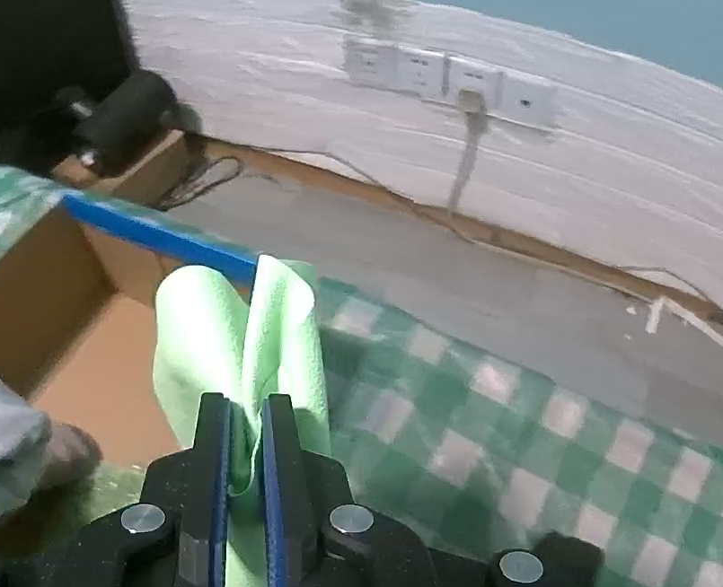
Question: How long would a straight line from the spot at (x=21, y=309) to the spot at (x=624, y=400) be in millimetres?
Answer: 802 millimetres

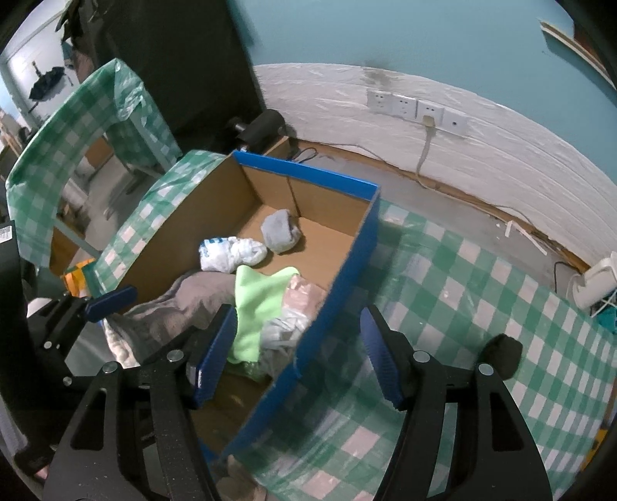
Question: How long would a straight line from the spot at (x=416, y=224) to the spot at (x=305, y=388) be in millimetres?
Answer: 238 millimetres

